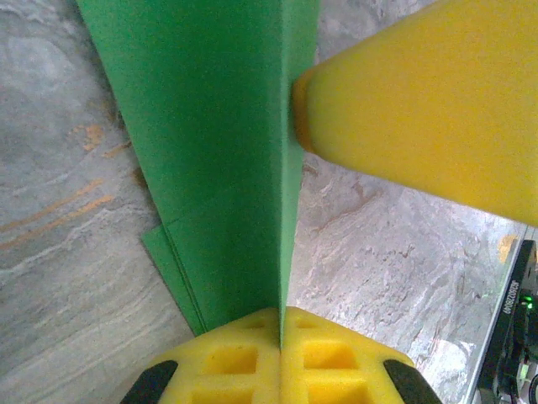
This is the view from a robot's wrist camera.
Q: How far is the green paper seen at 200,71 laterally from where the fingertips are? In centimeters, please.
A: 1.8 left
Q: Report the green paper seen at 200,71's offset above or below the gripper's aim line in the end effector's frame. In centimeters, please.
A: 6.6 up
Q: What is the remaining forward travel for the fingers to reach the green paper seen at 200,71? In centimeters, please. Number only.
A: 1.1
